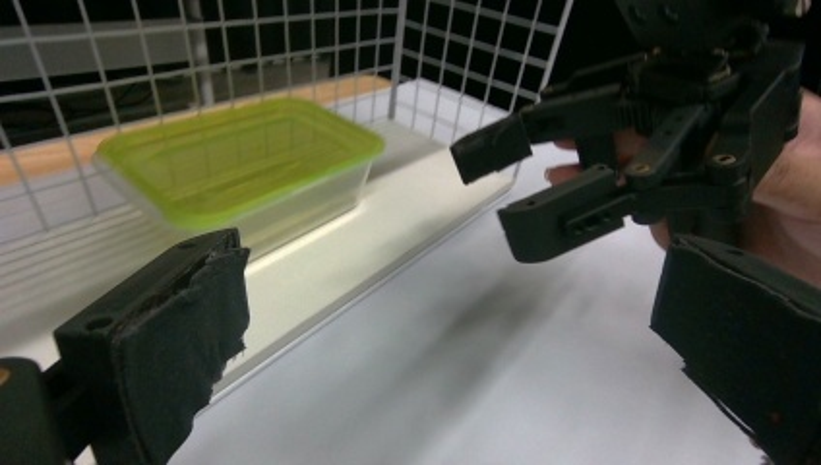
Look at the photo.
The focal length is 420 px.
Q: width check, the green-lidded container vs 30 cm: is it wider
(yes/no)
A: No.
